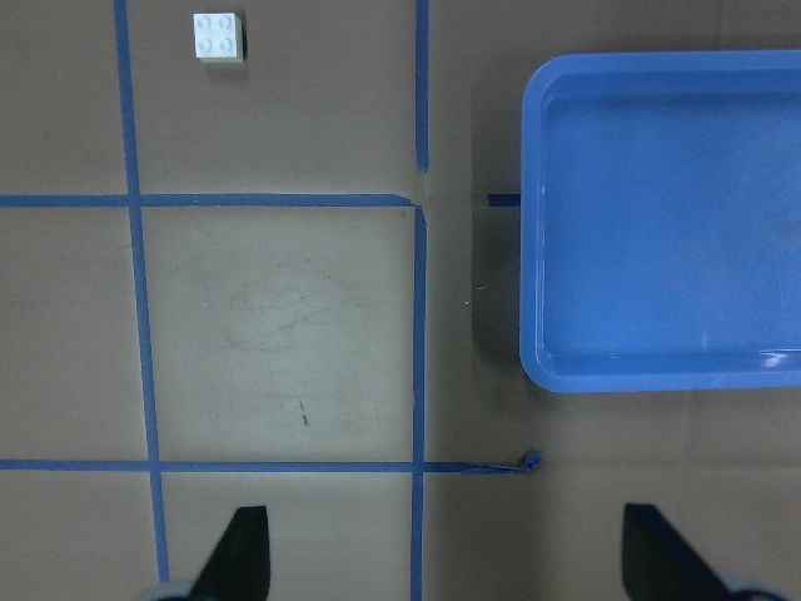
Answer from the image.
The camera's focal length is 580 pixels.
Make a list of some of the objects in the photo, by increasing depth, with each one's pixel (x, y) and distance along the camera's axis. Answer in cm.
- white toy brick: [218, 35]; 44.9 cm
- blue plastic tray: [661, 199]; 48.6 cm

